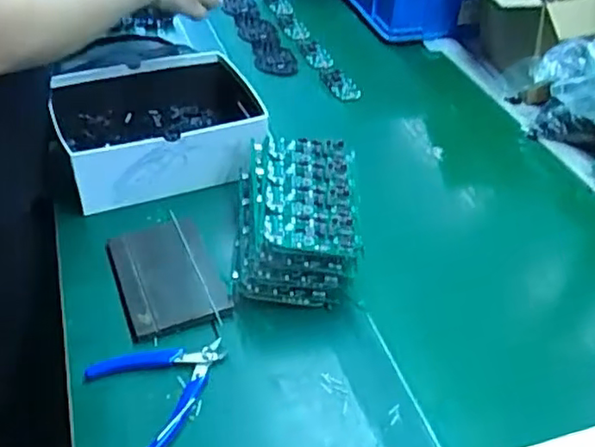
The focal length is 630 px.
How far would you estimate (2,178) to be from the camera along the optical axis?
2.350 feet

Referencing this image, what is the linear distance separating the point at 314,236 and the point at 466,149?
1.744 ft

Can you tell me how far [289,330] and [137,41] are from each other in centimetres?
59.0

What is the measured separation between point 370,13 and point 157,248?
749 mm

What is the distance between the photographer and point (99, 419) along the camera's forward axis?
547mm

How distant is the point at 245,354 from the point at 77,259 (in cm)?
22.8

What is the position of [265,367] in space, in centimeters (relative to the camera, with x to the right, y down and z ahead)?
(-3.1, 13.6, 59.7)

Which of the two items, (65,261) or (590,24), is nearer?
(65,261)

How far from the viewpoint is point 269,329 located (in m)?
0.63

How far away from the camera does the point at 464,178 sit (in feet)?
3.44

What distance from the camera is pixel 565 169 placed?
0.95 meters

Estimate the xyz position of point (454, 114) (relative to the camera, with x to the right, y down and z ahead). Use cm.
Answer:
(27.2, -19.0, 109.5)

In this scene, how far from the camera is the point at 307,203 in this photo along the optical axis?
655mm

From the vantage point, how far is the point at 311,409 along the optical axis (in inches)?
22.30

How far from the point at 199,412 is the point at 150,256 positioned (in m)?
0.20

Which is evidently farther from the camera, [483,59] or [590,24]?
[483,59]

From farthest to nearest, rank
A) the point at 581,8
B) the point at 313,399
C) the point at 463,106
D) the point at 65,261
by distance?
the point at 463,106
the point at 581,8
the point at 65,261
the point at 313,399

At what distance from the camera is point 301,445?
0.54 metres

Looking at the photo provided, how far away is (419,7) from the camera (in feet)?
4.01

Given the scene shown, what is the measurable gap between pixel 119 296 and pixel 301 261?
193 millimetres

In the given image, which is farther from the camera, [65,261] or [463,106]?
[463,106]

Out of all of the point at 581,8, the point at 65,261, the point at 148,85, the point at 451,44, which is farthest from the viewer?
the point at 451,44

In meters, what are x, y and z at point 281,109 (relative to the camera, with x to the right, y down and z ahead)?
(-0.026, -0.186, 1.022)
